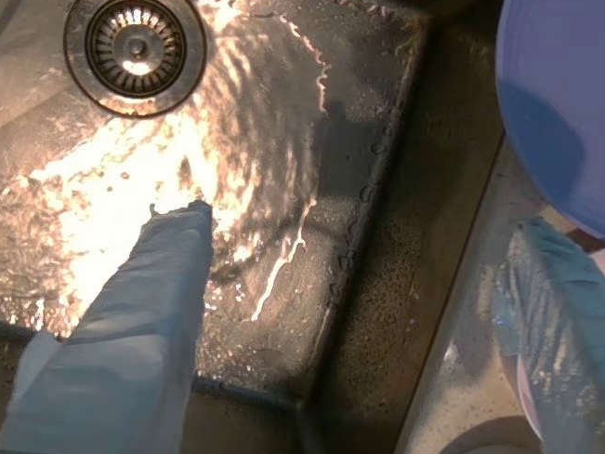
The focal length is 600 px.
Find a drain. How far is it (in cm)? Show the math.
Position in the image: (134, 26)
Edges: (65, 45), (204, 45)
Apparent size = 204 - 65 = 139 px
Actual size ~ 11.9 cm
Depth = focal length * actual size / apparent size = 600 * 11.9 / 139 = 51.4 cm
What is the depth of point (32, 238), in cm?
53.8
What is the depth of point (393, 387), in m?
0.401
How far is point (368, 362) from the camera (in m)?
0.467
